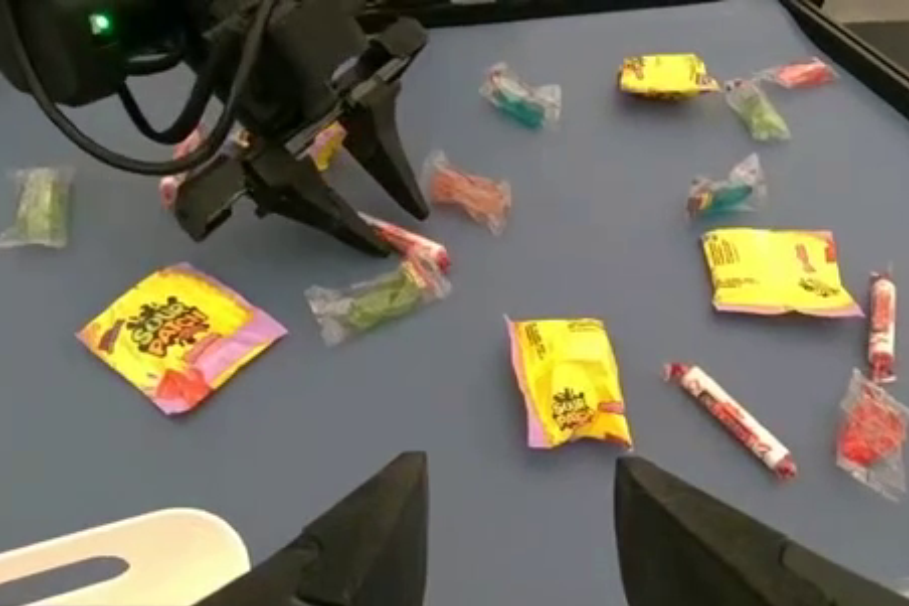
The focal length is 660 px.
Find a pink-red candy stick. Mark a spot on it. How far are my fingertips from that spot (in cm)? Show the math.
Where the fingertips would meet: pixel (531, 477), depth: about 10.9 cm
Pink-red candy stick: pixel (688, 375), depth: about 33.9 cm
Forward = object depth - fingertip depth = 33.9 - 10.9 = 23.0 cm
Right of the fingertips: about 10.4 cm
Down from the fingertips: about -1.4 cm
Total distance = sqrt(forward^2 + right^2 + down^2) = sqrt(23.0^2 + 10.4^2 + (-1.4)^2) = 25.3 cm
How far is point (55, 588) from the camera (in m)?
0.222
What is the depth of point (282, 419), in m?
0.320
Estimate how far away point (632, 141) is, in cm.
48.2
